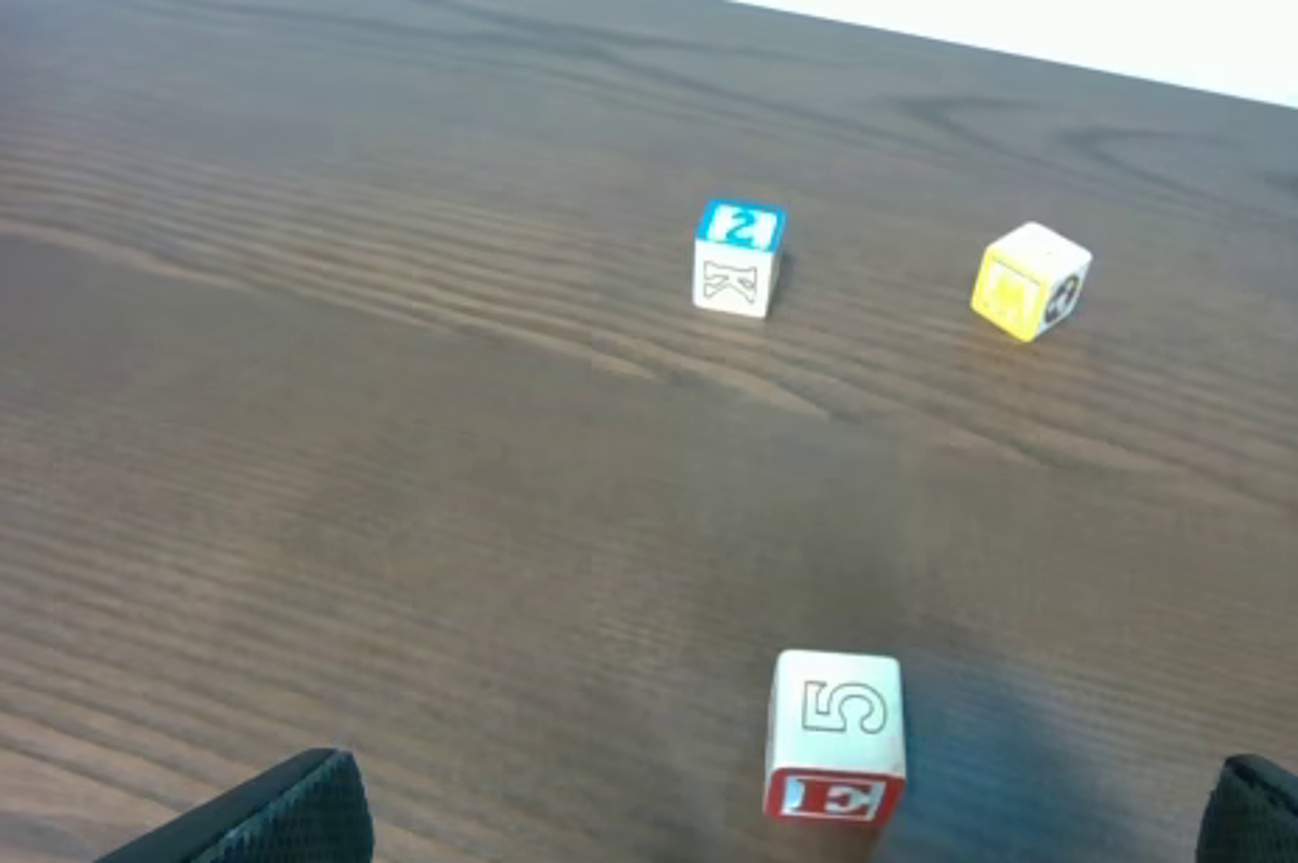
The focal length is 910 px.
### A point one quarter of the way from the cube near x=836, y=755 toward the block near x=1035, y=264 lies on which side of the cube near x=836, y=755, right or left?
right

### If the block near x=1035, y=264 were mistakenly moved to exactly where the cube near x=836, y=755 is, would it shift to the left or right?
left

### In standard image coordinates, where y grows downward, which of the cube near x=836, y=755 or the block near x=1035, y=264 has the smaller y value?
the block

